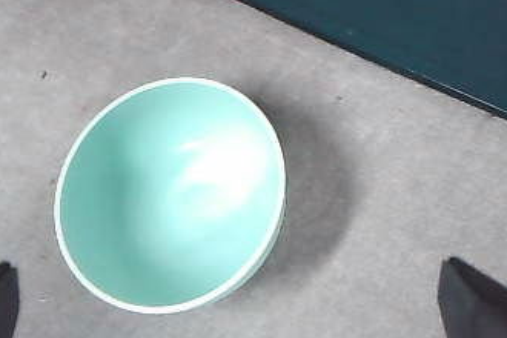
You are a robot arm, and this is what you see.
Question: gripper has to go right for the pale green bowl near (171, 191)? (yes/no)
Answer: no

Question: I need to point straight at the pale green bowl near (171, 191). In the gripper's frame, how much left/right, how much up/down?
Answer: left: 34 mm and down: 113 mm

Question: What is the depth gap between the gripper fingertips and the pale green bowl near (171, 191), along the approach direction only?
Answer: 252 mm

